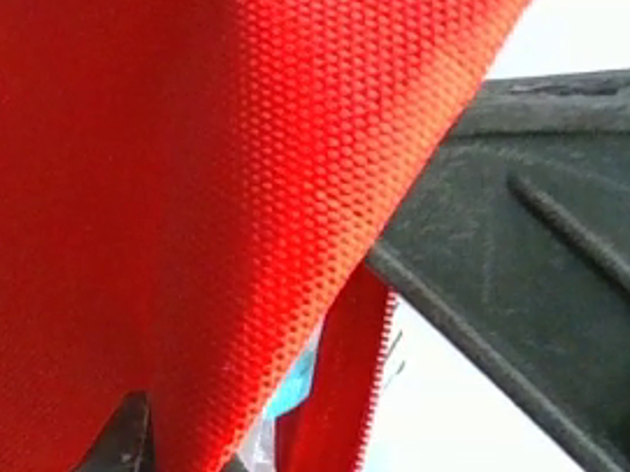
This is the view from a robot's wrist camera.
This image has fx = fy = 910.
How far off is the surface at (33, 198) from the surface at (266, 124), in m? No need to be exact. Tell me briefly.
About 0.06 meters apart.
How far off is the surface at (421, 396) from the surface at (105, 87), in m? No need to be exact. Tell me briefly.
About 0.65 meters apart.
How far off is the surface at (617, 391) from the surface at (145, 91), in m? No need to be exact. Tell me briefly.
About 0.08 meters apart.
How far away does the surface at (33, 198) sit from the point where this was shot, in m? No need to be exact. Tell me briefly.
It's roughly 0.14 meters from the lens.
